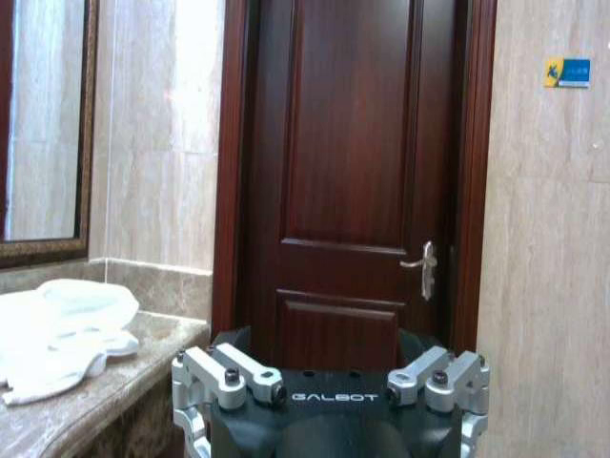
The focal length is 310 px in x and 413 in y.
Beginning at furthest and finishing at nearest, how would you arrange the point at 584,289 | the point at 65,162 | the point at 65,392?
the point at 65,162
the point at 584,289
the point at 65,392

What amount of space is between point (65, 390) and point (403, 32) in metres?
1.153

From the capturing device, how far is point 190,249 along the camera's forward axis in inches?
39.69

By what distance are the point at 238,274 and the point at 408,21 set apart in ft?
2.790

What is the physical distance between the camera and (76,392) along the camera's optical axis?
565 millimetres

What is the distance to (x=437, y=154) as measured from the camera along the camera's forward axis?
1.030m

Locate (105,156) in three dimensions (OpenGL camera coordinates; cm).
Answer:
(-67.7, 18.7, -101.9)

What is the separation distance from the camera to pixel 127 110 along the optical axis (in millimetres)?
1029

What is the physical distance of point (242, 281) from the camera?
1.061 metres

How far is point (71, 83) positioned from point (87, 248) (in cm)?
44.9

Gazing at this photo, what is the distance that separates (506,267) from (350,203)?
0.497 meters

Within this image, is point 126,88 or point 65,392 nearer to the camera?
point 65,392

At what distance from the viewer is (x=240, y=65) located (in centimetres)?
97.4

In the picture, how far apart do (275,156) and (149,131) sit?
423mm

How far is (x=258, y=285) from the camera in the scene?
109.1 cm

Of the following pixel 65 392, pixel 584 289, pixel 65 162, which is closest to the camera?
pixel 65 392

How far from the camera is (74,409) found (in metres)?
0.524

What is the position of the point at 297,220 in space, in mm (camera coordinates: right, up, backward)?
(-41, 30, -1081)

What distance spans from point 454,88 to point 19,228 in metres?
1.496

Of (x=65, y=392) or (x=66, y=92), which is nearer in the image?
(x=65, y=392)

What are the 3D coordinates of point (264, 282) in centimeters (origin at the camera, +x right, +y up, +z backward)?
(-15.9, -13.3, -108.9)

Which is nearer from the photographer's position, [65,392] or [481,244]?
[65,392]

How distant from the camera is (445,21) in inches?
40.16
